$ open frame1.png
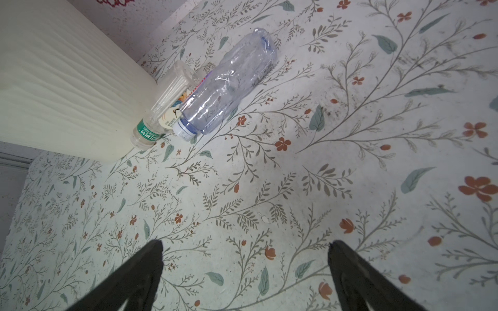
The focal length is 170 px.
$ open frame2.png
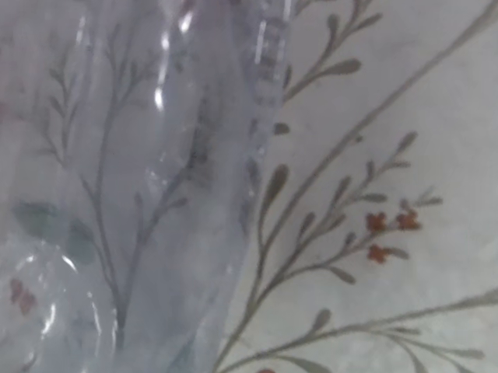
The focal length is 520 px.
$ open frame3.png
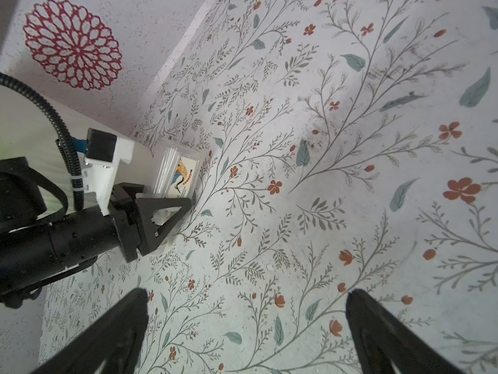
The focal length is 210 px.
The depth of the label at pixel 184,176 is 334mm.
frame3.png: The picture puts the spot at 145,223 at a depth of 261mm.
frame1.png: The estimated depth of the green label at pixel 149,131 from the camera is 300mm.
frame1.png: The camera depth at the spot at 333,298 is 152mm.
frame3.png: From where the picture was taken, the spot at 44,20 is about 418mm away.
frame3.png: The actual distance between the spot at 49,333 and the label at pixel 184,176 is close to 670mm.
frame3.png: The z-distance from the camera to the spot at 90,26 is 454mm.
